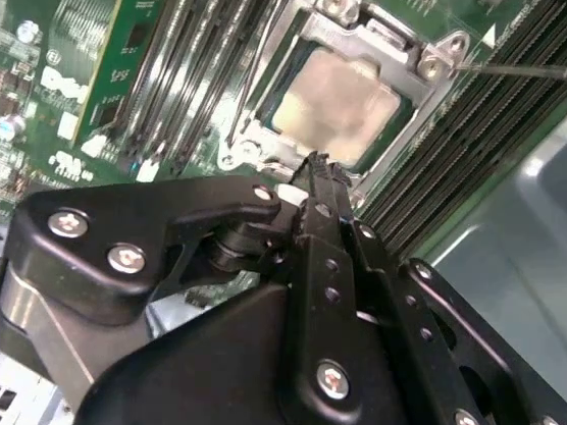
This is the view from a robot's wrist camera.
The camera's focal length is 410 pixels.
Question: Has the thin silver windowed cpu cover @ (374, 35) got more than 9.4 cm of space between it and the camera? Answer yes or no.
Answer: yes

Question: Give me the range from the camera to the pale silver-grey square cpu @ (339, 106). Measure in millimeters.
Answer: about 166 mm

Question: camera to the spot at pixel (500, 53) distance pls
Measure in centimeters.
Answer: about 15.9 cm

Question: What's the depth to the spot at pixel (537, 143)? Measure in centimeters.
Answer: about 18.2 cm

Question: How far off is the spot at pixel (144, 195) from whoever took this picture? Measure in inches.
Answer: about 3.4 in

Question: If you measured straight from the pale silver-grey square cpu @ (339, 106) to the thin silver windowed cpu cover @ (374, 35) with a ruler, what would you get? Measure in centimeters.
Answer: about 3.0 cm

